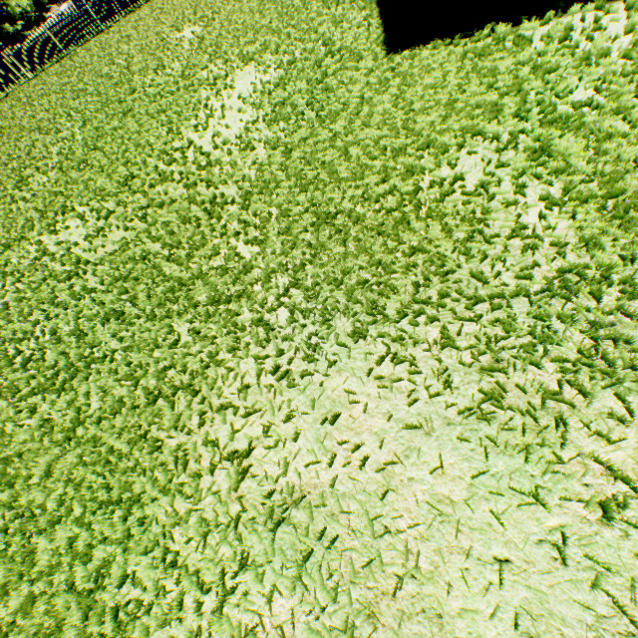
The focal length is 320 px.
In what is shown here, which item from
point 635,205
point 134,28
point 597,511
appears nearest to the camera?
point 597,511

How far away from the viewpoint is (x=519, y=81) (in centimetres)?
331

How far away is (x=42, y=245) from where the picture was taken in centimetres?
559

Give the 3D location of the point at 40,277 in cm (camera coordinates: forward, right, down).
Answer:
(496, -433, -64)

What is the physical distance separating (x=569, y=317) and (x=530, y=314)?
0.21 metres

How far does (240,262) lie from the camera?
11.3ft

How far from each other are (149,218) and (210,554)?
4.48 meters

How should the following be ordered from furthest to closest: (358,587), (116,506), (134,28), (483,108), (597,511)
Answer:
(134,28), (483,108), (116,506), (358,587), (597,511)

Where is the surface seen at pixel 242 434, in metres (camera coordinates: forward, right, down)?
(2.50, -0.60, 0.90)

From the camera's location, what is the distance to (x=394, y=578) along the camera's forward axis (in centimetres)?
175

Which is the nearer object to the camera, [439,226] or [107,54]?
[439,226]

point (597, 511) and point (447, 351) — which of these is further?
point (447, 351)

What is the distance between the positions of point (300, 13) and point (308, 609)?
9.62m

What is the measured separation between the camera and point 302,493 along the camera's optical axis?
2084 millimetres

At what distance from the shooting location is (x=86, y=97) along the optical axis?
1027 centimetres

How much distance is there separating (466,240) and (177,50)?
35.9 feet

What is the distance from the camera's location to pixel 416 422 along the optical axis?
211 centimetres

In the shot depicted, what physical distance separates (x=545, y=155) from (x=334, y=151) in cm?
221

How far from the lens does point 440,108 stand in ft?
11.8

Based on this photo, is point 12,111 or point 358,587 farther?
point 12,111

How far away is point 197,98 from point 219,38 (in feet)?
10.1

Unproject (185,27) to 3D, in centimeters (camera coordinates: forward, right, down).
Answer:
(1041, -434, -951)

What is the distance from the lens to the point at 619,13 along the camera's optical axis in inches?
134
